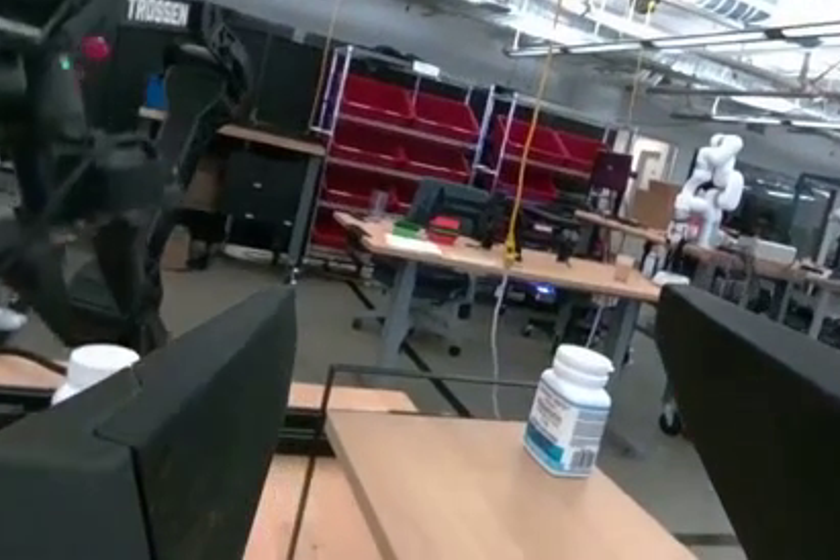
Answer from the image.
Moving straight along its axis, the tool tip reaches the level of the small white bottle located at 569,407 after 28 cm.
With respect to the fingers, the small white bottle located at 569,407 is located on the right.
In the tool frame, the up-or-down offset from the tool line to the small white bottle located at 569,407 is 24 cm down.
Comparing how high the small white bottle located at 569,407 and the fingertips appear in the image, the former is lower.
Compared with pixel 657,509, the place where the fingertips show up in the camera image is higher.
